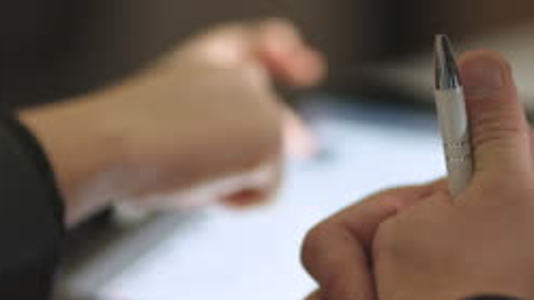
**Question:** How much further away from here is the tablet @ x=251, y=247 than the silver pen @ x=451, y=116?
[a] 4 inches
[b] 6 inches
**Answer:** b

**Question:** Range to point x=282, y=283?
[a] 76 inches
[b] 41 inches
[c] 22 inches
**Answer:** c

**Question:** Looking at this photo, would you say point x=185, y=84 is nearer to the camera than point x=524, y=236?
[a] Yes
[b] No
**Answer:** b

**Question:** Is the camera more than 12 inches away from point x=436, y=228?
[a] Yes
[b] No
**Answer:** a

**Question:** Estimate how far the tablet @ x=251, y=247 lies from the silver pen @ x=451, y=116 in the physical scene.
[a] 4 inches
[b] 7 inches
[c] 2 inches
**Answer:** b

